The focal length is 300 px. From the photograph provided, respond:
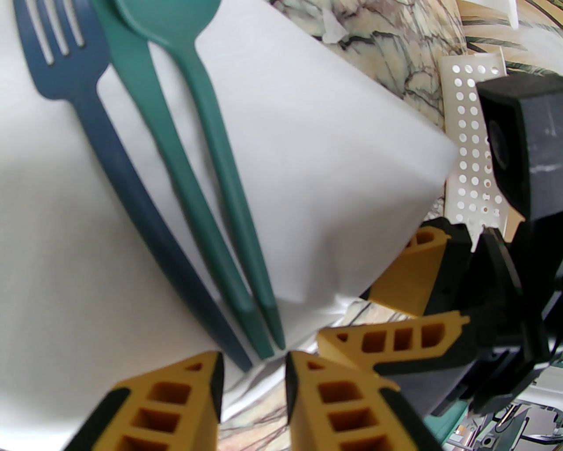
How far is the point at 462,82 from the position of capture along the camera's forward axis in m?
0.213

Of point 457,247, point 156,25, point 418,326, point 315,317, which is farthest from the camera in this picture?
point 315,317

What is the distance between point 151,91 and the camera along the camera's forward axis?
0.075 metres

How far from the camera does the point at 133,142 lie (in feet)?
0.248

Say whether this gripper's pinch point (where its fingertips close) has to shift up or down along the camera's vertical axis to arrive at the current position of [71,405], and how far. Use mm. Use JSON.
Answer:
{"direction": "down", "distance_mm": 22}

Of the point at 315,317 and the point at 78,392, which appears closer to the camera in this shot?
the point at 78,392

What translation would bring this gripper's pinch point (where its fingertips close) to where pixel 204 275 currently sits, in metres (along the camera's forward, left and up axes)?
(0.007, 0.012, 0.026)

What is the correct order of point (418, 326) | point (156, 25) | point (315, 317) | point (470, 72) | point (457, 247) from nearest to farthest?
1. point (156, 25)
2. point (418, 326)
3. point (457, 247)
4. point (315, 317)
5. point (470, 72)

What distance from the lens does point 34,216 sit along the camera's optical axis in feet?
0.199

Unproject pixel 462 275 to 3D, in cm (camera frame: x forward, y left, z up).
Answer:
(12.1, -10.8, -3.1)

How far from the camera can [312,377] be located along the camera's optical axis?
6.9 cm

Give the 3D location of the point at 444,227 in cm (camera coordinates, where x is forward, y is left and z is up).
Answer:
(12.8, -9.8, -0.6)

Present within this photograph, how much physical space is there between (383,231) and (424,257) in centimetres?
2.6

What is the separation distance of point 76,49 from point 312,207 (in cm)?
10.7

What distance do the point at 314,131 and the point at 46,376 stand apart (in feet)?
0.449

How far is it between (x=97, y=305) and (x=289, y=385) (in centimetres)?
6.4

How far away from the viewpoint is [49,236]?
2.52 inches

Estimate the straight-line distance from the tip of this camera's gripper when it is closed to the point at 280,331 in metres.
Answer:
0.036

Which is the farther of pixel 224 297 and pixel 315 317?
pixel 315 317

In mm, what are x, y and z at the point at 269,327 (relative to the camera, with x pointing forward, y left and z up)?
(120, -6, -47)

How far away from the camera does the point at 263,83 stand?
0.098 m

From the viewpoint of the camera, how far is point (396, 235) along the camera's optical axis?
13.2 cm

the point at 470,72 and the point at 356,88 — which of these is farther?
the point at 470,72

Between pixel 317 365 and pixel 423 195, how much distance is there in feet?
0.315

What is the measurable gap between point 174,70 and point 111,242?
5.4 centimetres

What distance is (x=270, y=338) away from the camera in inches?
4.83

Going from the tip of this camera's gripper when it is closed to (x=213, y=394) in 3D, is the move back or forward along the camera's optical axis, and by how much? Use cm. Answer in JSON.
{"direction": "back", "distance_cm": 2.3}
